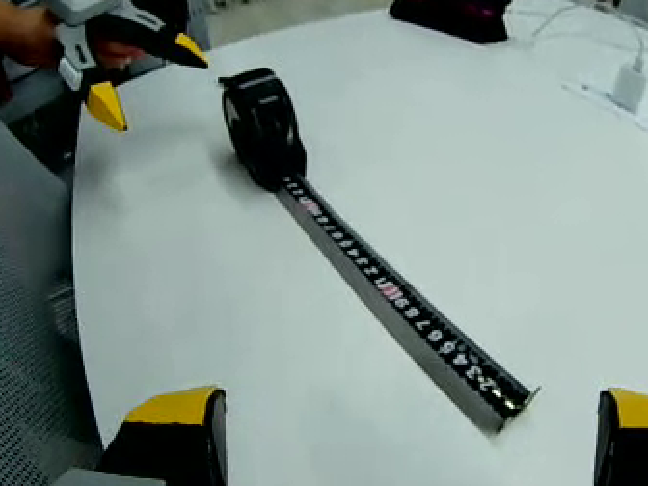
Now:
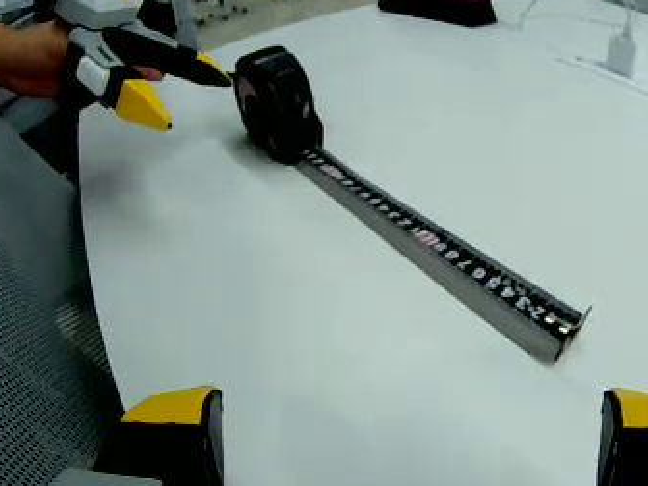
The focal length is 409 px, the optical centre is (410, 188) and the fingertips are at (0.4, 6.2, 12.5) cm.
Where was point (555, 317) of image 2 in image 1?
[502, 392]
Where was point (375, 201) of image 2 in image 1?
[346, 243]
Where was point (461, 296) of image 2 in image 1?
[416, 356]
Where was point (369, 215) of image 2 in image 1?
[338, 257]
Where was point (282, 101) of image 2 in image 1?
[264, 128]
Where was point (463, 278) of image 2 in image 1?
[419, 340]
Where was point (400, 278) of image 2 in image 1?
[359, 329]
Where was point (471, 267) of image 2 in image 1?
[429, 328]
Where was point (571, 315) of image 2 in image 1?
[520, 391]
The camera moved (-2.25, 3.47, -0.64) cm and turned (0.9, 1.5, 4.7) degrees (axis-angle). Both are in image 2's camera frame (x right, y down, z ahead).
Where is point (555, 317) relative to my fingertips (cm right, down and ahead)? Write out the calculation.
Same point in image 1: (502, 392)
Lens distortion: too large to triangulate
Depth by eye ~ 18.4 cm
Right of the camera ~ 7.1 cm
Down from the camera ~ 6.3 cm
From the fingertips = (right, down, depth) - fingertips = (7.1, 6.3, 18.4) - (0.4, 6.2, 12.5) = (6.7, 0.1, 5.9) cm
Would closing now pinch that exact spot? no
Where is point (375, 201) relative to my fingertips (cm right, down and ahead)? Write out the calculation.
Same point in image 1: (346, 243)
Lens distortion: small
Without the rotation = (346, 243) rotated by (-0.9, -1.5, -4.7) degrees = (340, 255)
Disparity in y = 255 - 201 = 54 px
Pixels from centre = 255 - 188 = 67 px
Depth = (focal length * move down - pixels from centre * move ahead) / disparity = (409 * 3.47 - 67 * (-0.64)) / 54 = (1419.23 - (-42.88)) / 54 = 1462.11 / 54 = 27.1 cm
Right of the camera = (x - centre x) * depth / focal length = (375 - 410) * 27.1 / 409 = -2.3 cm
Down from the camera = (y - centre y) * depth / focal length = (201 - 188) * 27.1 / 409 = 0.9 cm
From the fingertips = (right, down, depth) - fingertips = (-2.3, 0.9, 27.1) - (0.4, 6.2, 12.5) = (-2.7, -5.3, 14.6) cm
Would closing now pinch that exact spot? no
